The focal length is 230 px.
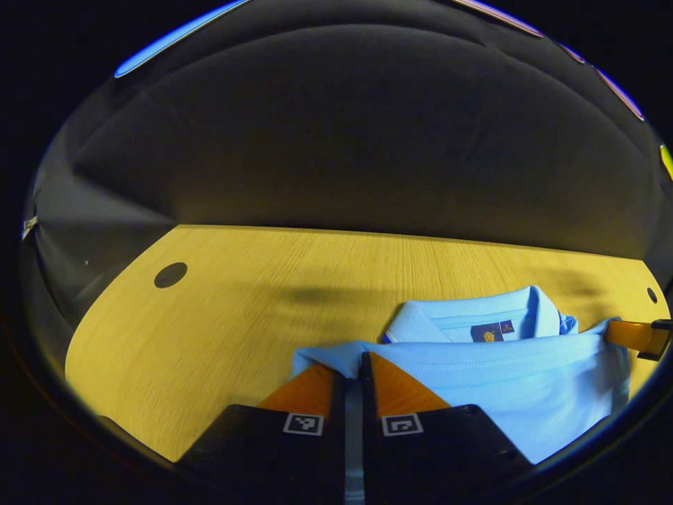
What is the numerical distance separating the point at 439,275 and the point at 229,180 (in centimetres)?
26.3

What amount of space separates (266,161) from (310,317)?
17.5cm

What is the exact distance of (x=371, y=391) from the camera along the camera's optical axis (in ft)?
0.268

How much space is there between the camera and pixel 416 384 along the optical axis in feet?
0.277

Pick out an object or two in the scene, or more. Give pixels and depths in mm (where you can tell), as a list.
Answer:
- collar (468, 308): 159 mm
- shirt (524, 393)
- bench (223, 308): 187 mm

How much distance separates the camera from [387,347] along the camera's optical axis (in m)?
0.126

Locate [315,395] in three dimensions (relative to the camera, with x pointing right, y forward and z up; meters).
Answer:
(-0.011, 0.080, -0.071)

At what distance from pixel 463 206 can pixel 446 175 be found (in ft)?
0.155

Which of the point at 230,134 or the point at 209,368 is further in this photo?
the point at 230,134

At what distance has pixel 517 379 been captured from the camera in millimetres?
90

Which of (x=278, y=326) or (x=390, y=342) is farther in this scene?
(x=278, y=326)

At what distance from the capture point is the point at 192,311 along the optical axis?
0.601 feet

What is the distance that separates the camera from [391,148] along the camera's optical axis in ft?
0.561

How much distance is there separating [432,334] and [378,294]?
0.065 metres

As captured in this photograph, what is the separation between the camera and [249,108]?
152 mm

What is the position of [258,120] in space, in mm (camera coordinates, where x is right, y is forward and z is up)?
(-75, 164, 136)

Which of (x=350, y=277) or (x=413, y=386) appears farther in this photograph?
(x=350, y=277)

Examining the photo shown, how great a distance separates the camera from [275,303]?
0.631ft
